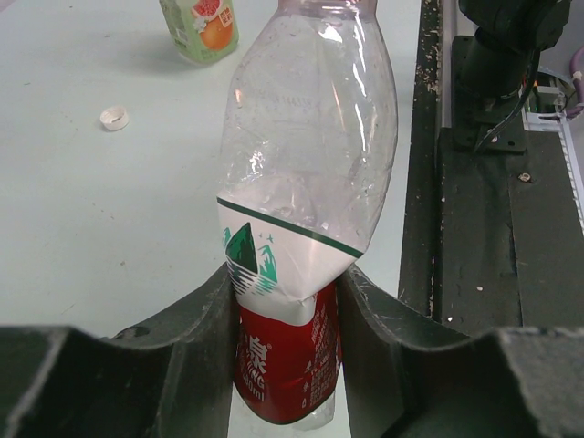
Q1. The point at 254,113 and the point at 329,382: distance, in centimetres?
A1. ~9.2 cm

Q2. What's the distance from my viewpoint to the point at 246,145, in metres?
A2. Roughly 0.115 m from the viewpoint.

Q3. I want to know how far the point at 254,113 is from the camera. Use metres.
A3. Approximately 0.114 m.

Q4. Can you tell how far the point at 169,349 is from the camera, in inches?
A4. Somewhere near 2.5 in.

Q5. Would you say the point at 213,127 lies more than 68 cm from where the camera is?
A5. No.

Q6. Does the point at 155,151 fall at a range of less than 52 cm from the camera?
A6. Yes.

